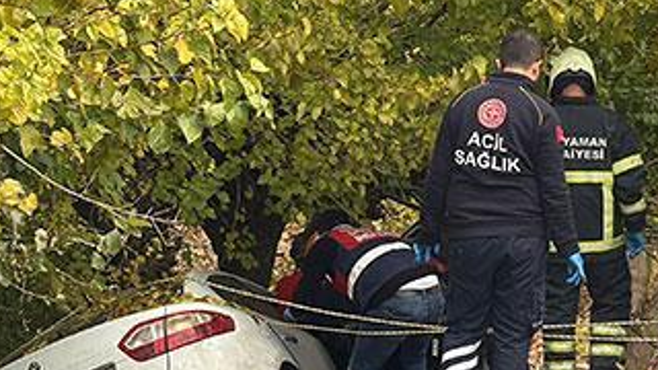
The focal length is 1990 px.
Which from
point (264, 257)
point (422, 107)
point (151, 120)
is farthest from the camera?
point (264, 257)

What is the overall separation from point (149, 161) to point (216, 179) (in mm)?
386

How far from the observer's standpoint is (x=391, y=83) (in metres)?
9.93

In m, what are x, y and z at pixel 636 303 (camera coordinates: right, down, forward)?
(2.76, 1.07, 17.78)

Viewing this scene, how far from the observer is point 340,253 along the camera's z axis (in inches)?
371

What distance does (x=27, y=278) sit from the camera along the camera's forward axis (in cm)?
959

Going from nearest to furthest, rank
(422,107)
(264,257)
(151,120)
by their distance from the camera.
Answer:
1. (151,120)
2. (422,107)
3. (264,257)

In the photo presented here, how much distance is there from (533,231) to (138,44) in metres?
1.93

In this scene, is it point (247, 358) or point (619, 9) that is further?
point (619, 9)

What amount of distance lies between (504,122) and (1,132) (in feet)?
7.06

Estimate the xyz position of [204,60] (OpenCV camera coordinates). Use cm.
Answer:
(-48, -49, 778)

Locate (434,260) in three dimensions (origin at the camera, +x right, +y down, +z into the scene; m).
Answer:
(0.50, 0.36, 9.44)

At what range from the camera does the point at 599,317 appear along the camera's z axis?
32.4 feet

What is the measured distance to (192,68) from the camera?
7713 millimetres

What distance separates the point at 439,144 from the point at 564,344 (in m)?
1.77

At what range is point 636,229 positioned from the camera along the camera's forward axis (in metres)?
9.84

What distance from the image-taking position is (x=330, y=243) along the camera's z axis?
9532 mm

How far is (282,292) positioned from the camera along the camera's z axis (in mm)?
9919

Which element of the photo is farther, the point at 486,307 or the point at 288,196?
the point at 288,196

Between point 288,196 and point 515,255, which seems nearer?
point 515,255

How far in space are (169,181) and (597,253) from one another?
2.26m

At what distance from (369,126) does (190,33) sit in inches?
98.5

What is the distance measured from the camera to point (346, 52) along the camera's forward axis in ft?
32.6
